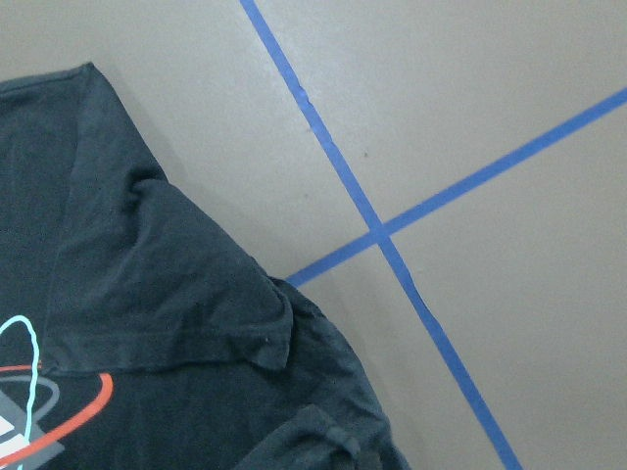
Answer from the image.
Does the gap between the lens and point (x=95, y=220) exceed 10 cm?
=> Yes
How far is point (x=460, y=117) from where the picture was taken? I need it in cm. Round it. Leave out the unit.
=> 34
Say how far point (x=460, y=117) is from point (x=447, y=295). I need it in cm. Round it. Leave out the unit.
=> 13
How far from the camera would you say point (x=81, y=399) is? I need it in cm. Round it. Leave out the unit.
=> 32
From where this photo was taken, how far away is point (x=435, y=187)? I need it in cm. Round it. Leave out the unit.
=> 33
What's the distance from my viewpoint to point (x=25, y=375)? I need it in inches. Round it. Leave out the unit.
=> 13
